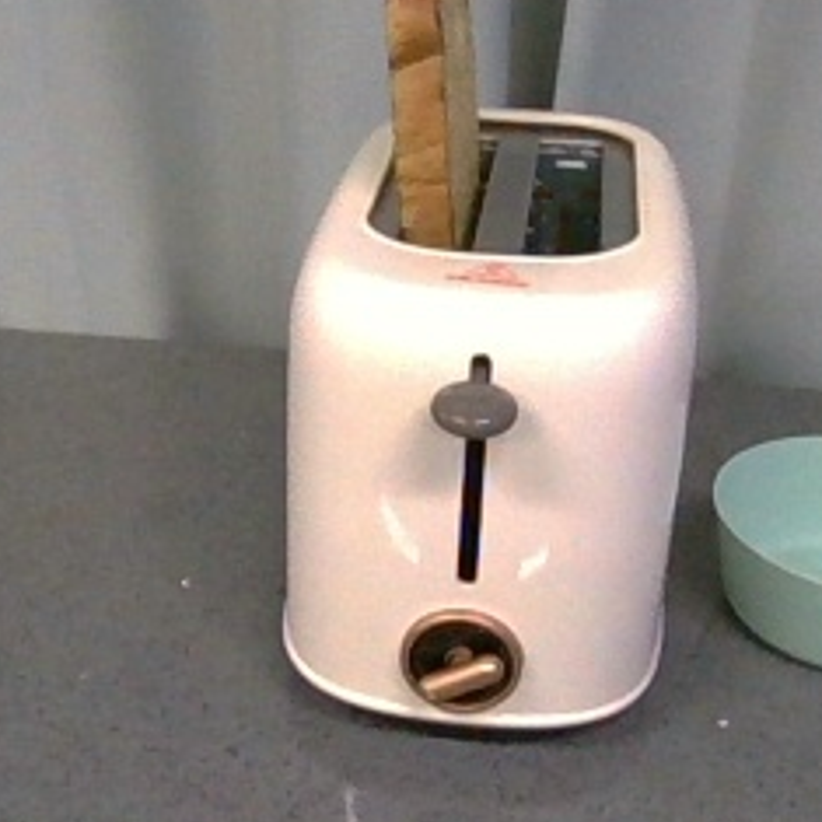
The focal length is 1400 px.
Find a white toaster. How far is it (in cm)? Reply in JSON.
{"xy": [491, 393], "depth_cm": 38.7}
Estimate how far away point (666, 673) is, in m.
0.520
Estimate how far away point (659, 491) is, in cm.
43.7
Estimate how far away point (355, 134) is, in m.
0.685
